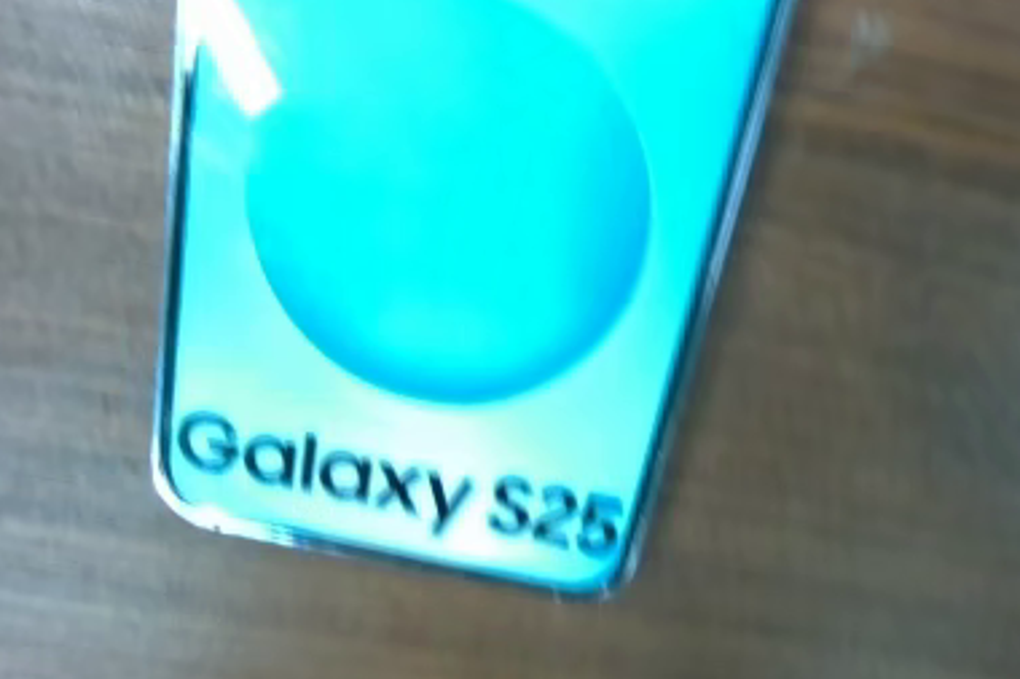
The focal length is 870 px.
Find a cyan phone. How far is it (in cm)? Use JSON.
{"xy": [471, 122], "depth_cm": 10.6}
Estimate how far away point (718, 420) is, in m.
0.129
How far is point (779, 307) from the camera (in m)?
0.124
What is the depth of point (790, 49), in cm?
11.2
